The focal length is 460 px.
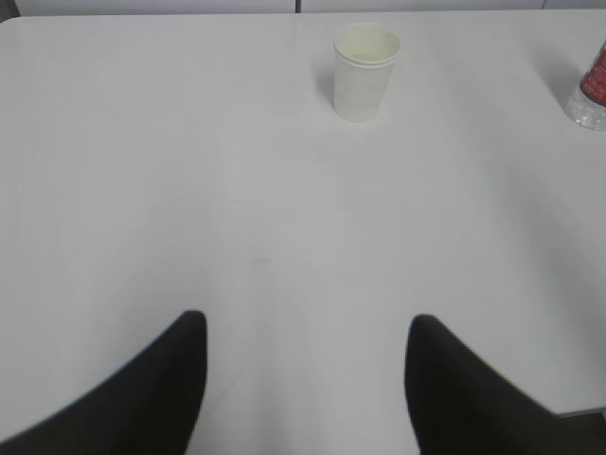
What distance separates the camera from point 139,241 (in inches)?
16.19

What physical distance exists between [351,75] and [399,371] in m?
0.292

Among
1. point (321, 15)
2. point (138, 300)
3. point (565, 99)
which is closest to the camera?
point (138, 300)

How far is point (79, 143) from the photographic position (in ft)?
1.590

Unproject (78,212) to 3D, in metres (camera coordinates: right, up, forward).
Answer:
(-0.205, -0.001, 0.428)

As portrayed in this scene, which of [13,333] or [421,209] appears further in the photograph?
[421,209]

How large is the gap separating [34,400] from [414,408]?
0.311 meters

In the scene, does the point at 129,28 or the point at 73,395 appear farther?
the point at 129,28

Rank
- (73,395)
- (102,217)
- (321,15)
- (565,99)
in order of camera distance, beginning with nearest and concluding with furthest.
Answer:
(73,395)
(102,217)
(565,99)
(321,15)

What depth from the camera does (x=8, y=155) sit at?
1.535 feet

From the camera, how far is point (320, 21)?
66.1cm

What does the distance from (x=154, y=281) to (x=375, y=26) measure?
344 mm

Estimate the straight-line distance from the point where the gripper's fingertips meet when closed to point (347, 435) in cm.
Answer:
23.4

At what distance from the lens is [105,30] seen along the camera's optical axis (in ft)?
2.031

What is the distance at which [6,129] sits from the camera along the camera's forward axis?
49.2 cm

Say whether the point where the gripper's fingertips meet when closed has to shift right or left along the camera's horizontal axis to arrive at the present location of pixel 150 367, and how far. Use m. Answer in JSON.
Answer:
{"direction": "left", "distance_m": 0.031}

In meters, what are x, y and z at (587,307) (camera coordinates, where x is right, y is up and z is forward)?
(0.236, -0.079, 0.390)

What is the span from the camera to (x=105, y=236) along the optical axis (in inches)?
16.26

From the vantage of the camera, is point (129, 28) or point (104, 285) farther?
point (129, 28)

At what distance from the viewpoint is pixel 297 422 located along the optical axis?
324 millimetres

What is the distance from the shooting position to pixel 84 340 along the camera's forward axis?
352mm

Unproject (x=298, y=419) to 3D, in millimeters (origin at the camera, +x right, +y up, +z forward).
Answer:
(-3, -144, 325)

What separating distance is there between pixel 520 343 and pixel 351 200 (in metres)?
0.188

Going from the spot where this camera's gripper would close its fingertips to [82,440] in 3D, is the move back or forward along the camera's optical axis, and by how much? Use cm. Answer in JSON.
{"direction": "back", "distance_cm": 5.4}

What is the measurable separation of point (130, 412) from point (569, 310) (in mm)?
402

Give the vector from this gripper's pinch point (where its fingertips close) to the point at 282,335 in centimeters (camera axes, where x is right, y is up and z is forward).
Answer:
(-1.8, -6.4, 24.3)

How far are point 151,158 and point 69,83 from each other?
0.165 m
